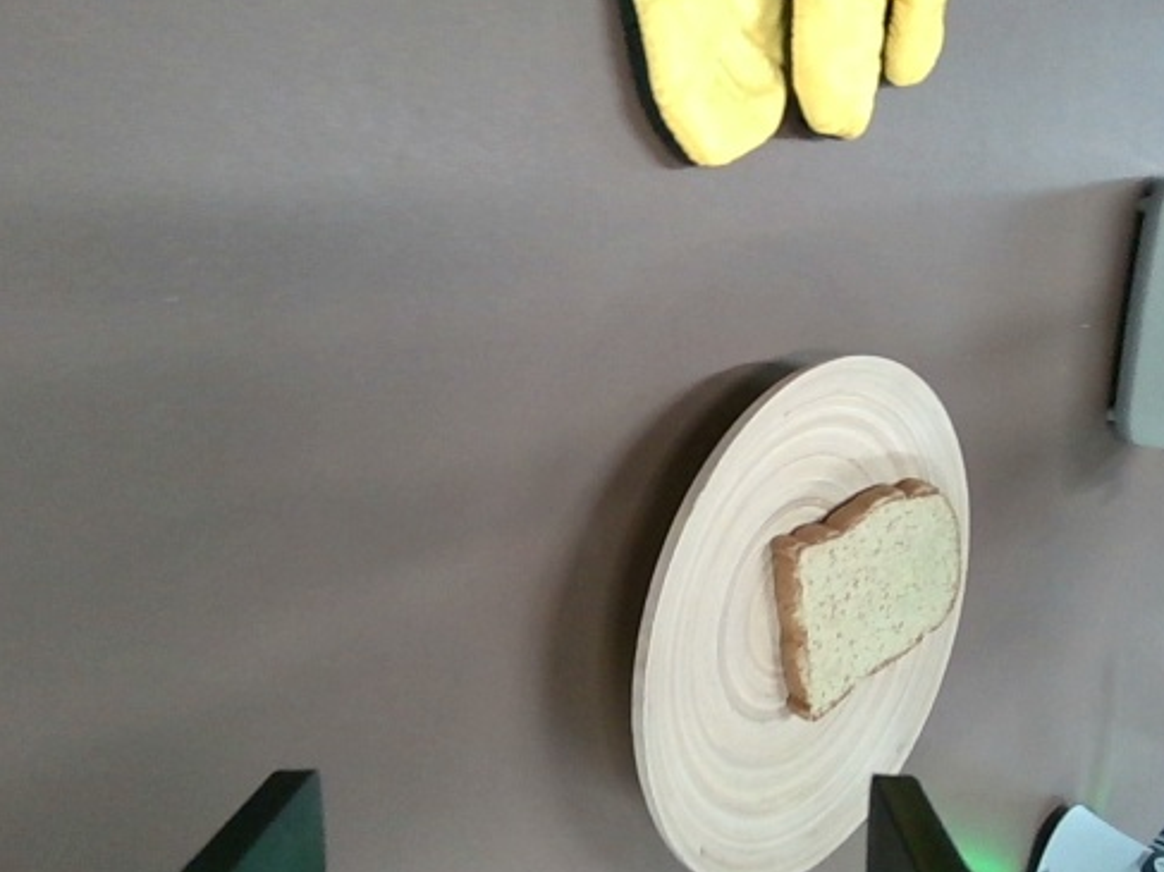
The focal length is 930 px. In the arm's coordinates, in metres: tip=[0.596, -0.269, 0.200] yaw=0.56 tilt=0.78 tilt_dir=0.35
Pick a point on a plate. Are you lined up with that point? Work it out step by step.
Plate: at (723, 710)
Spot straight below the gripper: (199, 573)
Gap right in the picture ≈ 0.246 m
Gap up in the picture ≈ -0.138 m
Picture right, in the arm's axes = (cos(yaw), sin(yaw)) = (cos(0.56), sin(0.56)) = (0.847, 0.531)
Picture up, in the arm's axes = (-sin(yaw), cos(yaw)) = (-0.531, 0.847)
Move = gap right × picture right + gap up × picture up = 0.246 × (0.847, 0.531) + (-0.138) × (-0.531, 0.847) = (0.282, 0.014) m
Goal = tip + move = (0.596, -0.269) + (0.282, 0.014) = (0.878, -0.255) m
Length of the move = √(0.282² + 0.014²) = 0.282 m
Lined up (within 0.02 m)? 0.282 ≥ 0.02, so no
